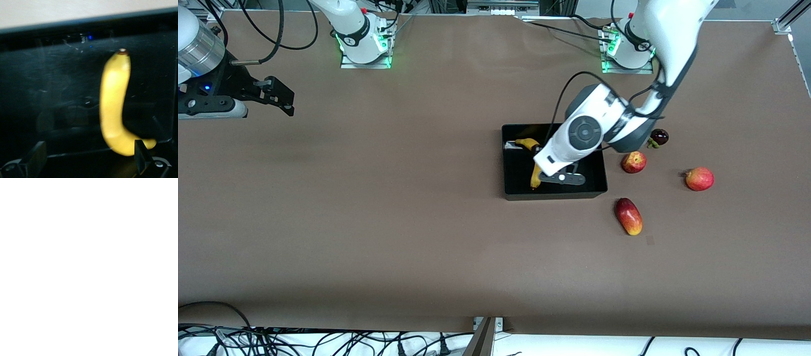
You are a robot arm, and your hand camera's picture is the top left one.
To be level with the banana located at (115, 101), the gripper must still advance 5.7 cm.
The TCP must translate sideways to align with the banana located at (115, 101), by 3.1 cm to the right.
In end-effector coordinates, the vertical delta from the gripper's pointing axis to the banana located at (115, 101) is 3.7 cm up.
